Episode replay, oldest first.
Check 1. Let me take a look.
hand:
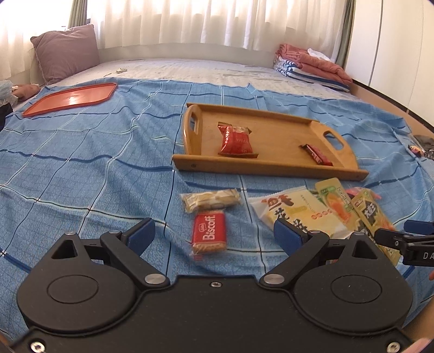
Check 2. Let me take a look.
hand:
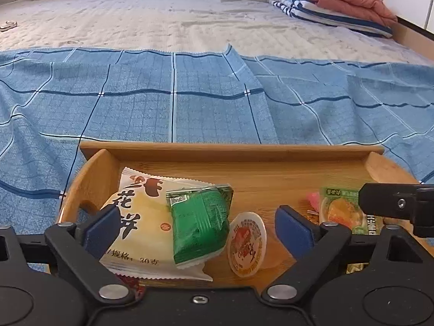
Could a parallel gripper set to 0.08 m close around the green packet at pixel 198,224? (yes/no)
Yes
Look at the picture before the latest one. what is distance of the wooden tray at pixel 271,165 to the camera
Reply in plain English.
About 0.304 m.
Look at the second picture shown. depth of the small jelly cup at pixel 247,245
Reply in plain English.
The small jelly cup at pixel 247,245 sits about 0.190 m away.
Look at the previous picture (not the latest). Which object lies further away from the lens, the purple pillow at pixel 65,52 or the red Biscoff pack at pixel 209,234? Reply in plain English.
I think the purple pillow.
